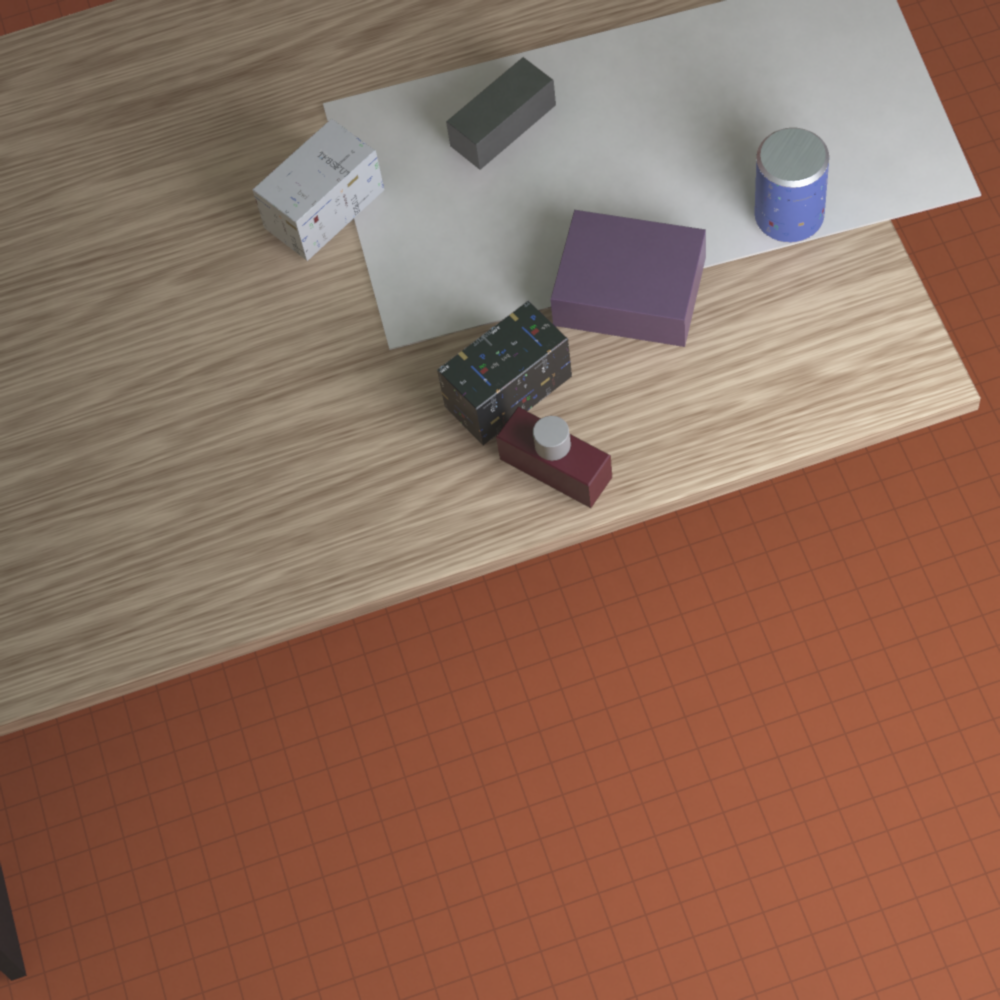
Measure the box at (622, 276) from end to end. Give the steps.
Physical size ≈ 14.5 cm
Edge pixels: (559, 266), (698, 288)
Size in pixels = √((698 − 559)² + (288 − 266)²) = 141 px
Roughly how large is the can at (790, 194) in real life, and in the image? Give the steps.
Physical size ≈ 12.4 cm
Edge pixels: (789, 242), (793, 128)
Size in pixels = √((793 − 789)² + (242 − 128)²) = 114 px
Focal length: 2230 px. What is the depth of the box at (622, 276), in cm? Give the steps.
Distance from the camera = focal length × physical size / size in pixels = 2230 × 14.5 / 141 = 229.3 cm
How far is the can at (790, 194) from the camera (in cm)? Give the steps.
Distance from the camera = focal length × physical size / size in pixels = 2230 × 12.4 / 114 = 242.6 cm
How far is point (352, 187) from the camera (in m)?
2.376
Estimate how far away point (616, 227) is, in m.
2.320
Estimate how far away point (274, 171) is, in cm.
236.4
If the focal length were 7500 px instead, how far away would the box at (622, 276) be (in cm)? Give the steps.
Distance from the camera = focal length × physical size / size in pixels = 7500 × 14.5 / 141 = 771.3 cm
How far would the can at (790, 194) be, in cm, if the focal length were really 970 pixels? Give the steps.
Distance from the camera = focal length × physical size / size in pixels = 970 × 12.4 / 114 = 105.5 cm
